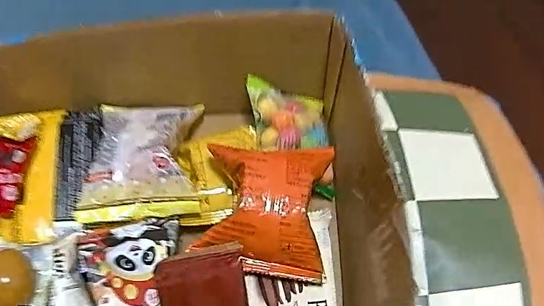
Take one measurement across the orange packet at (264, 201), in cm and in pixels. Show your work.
Real size ≈ 7.4 cm
Edges: (258, 270), (269, 150)
Size in the image = √((269 − 258)² + (270 − 150)²) = 121 px
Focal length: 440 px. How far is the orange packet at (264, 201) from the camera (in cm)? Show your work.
Depth = focal length × real size / size in the image = 440 × 7.4 / 121 = 26.9 cm
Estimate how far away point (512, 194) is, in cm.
31.2
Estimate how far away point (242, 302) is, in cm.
24.2
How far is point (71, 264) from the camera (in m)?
0.30
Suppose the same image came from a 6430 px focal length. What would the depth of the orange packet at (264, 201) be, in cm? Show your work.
Depth = focal length × real size / size in the image = 6430 × 7.4 / 121 = 393.2 cm
